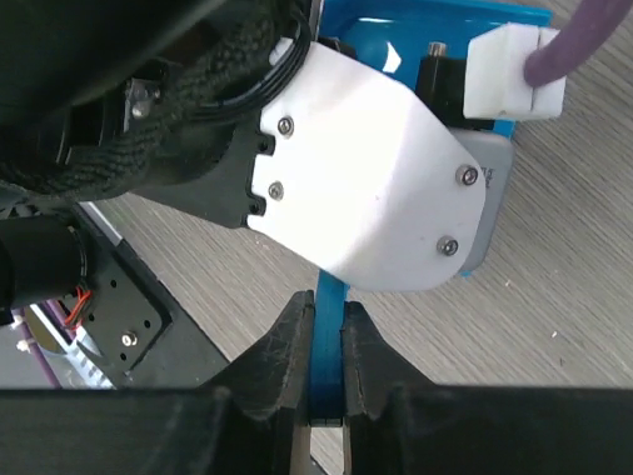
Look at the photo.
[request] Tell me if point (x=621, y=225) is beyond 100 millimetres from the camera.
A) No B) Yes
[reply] B
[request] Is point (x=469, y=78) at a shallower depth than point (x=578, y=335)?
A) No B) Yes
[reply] B
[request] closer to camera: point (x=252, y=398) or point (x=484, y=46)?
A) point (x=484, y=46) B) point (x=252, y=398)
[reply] B
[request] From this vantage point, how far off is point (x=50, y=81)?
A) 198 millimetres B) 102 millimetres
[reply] B
